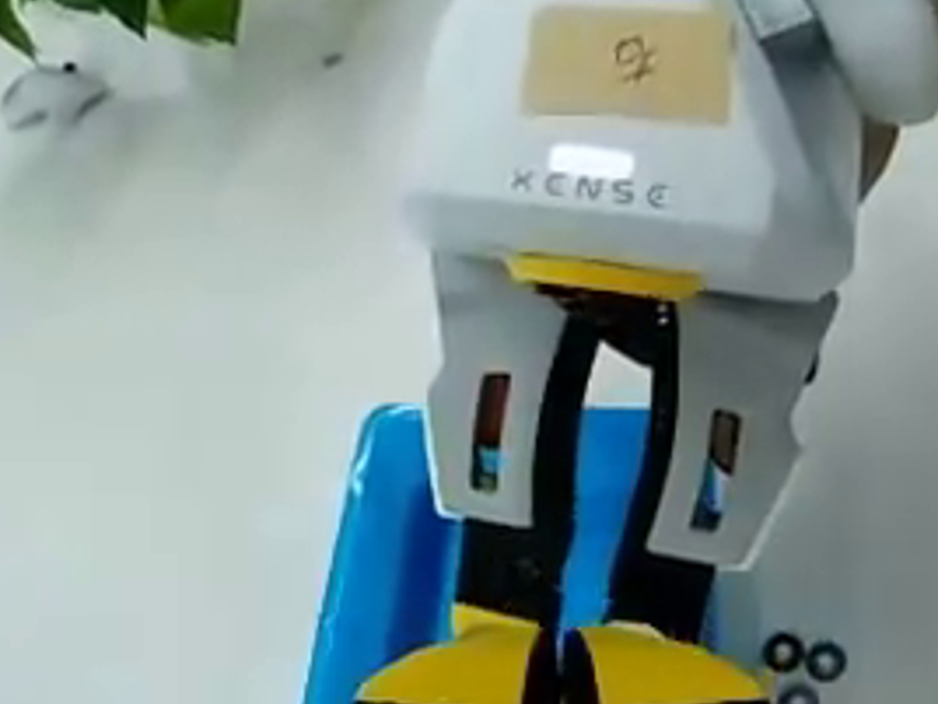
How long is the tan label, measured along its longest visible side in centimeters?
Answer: 2.5 cm
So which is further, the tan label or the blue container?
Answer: the blue container
